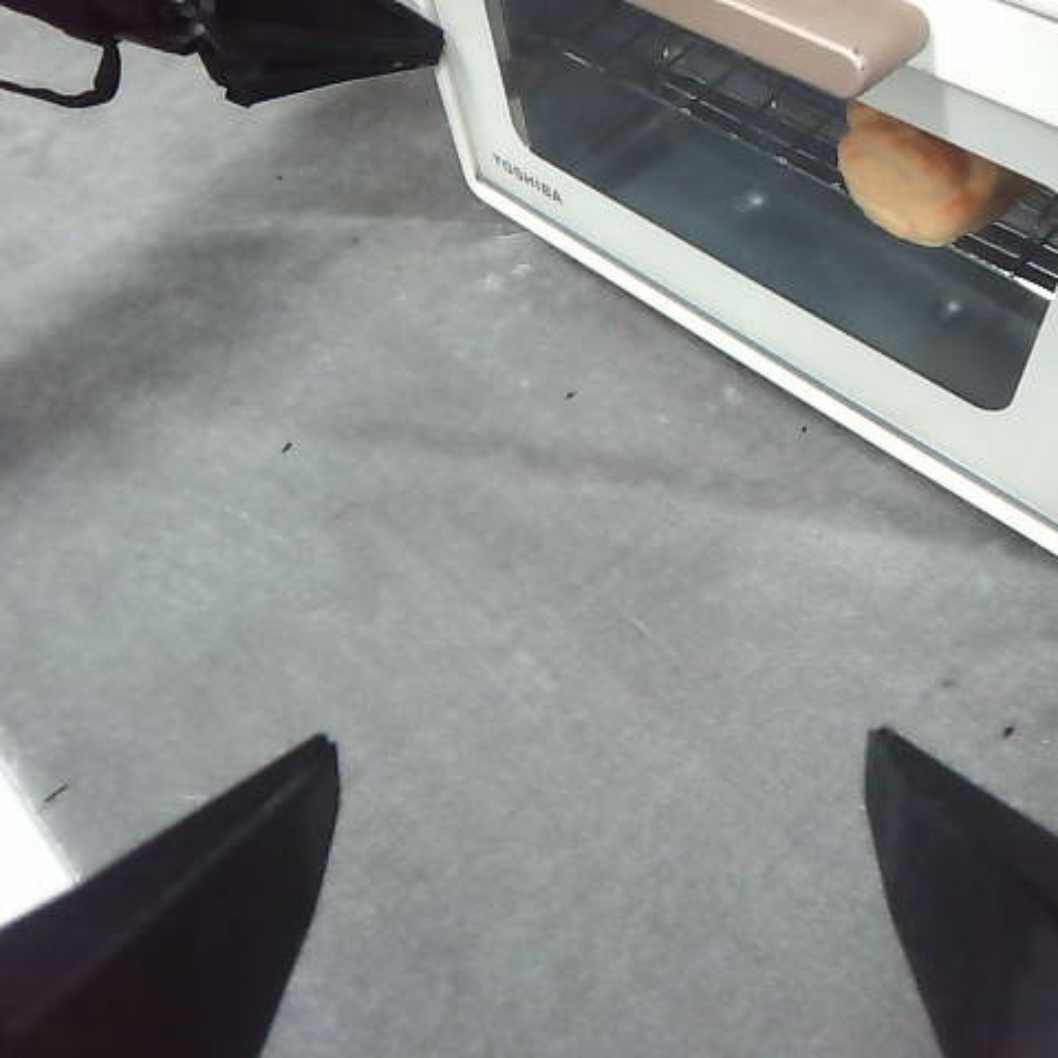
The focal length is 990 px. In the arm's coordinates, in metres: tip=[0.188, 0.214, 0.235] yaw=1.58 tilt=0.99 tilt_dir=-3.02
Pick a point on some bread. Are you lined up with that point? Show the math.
Bread: at (931, 192)
Going straight down, the gripper lands at: (709, 1036)
Error right in the image: about 0.083 m
Error up in the image: about 0.199 m
Image right, in the arm's axes = (cos(yaw), sin(yaw)) = (cos(1.58), sin(1.58)) = (-0.009, 1.000)
Image up, in the arm's axes = (-sin(yaw), cos(yaw)) = (-1.000, -0.009)
Move = error right * image right + error up * image up = 0.083 * (-0.009, 1.000) + 0.199 * (-1.000, -0.009) = (-0.200, 0.081) m
Goal = tip + move = (0.188, 0.214) + (-0.200, 0.081) = (-0.012, 0.295) m
Length of the move = sqrt((-0.200)^2 + 0.081^2) = 0.216 m
Lined up (within 0.02 m)? 0.216 >= 0.02, so no
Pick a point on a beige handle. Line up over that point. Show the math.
Beige handle: at (838, 45)
Going straight down, the gripper lands at: (709, 1036)
Error right in the image: about 0.051 m
Error up in the image: about 0.173 m
Image right, in the arm's axes = (cos(yaw), sin(yaw)) = (cos(1.58), sin(1.58)) = (-0.009, 1.000)
Image up, in the arm's axes = (-sin(yaw), cos(yaw)) = (-1.000, -0.009)
Move = error right * image right + error up * image up = 0.051 * (-0.009, 1.000) + 0.173 * (-1.000, -0.009) = (-0.173, 0.049) m
Goal = tip + move = (0.188, 0.214) + (-0.173, 0.049) = (0.015, 0.263) m
Length of the move = sqrt((-0.173)^2 + 0.049^2) = 0.180 m
Lined up before moving (within 0.02 m)? 0.180 >= 0.02, so no
